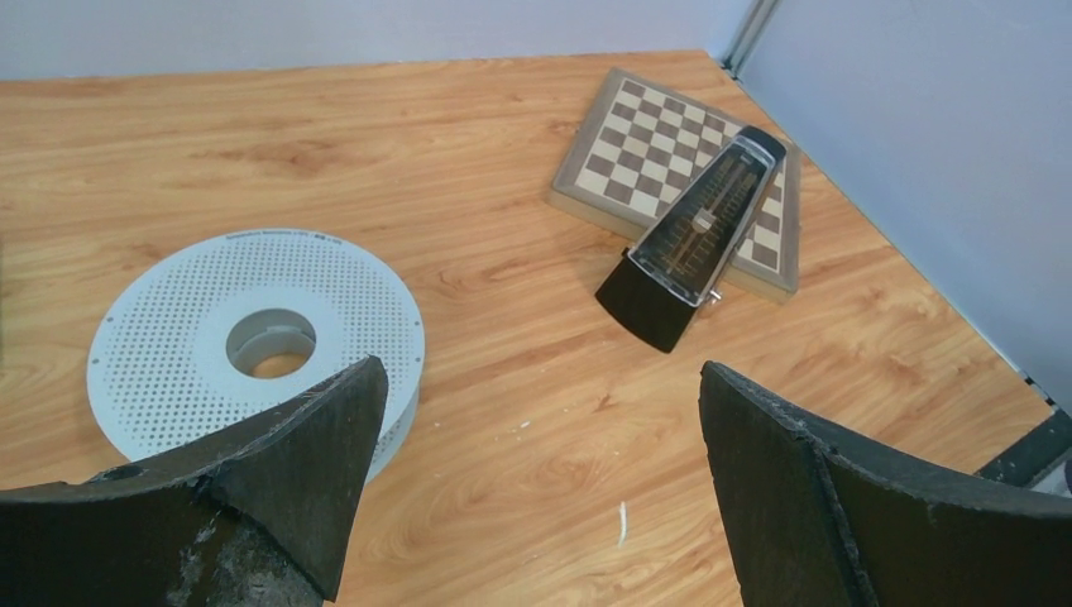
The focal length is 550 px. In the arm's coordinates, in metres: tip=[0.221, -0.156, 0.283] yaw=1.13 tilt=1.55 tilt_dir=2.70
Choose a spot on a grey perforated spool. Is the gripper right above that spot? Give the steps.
Grey perforated spool: at (262, 290)
Spot straight below the gripper: (445, 581)
Offset right in the image ≈ -0.152 m
Offset up in the image ≈ 0.162 m
Image right, in the arm's axes = (cos(yaw), sin(yaw)) = (cos(1.13), sin(1.13)) = (0.427, 0.904)
Image up, in the arm's axes = (-sin(yaw), cos(yaw)) = (-0.904, 0.427)
Move = offset right × image right + offset up × image up = -0.152 × (0.427, 0.904) + 0.162 × (-0.904, 0.427) = (-0.211, -0.068) m
Goal = tip + move = (0.221, -0.156) + (-0.211, -0.068) = (0.010, -0.224) m
Length of the move = √((-0.211)² + (-0.068)²) = 0.222 m
Lined up (within 0.02 m)? 0.222 ≥ 0.02, so no
